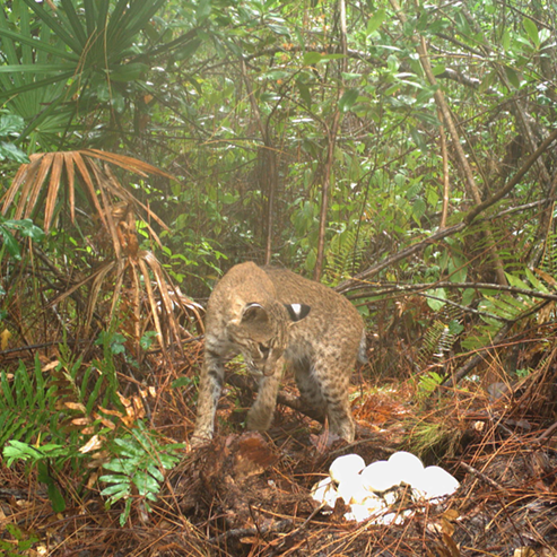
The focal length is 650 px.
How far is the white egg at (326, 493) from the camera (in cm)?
327.0
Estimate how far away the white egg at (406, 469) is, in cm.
323.4
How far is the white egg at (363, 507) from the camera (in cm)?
308.4
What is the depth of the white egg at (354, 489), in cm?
319.3
